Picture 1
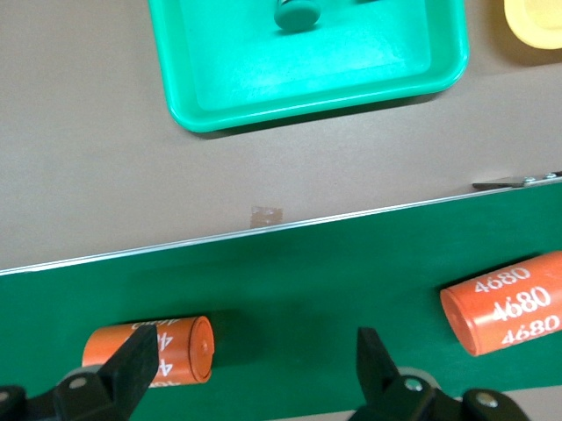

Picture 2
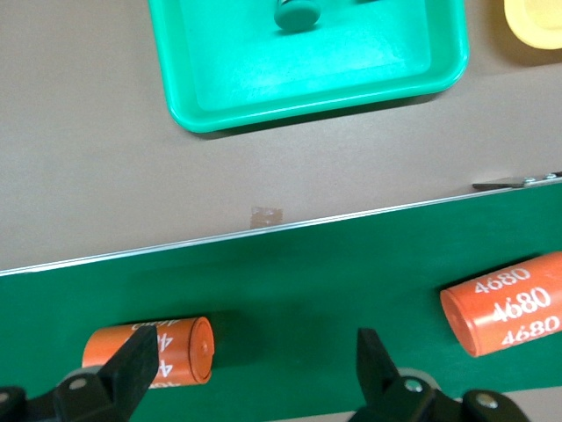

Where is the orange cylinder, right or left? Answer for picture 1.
right
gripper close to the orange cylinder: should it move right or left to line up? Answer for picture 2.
right
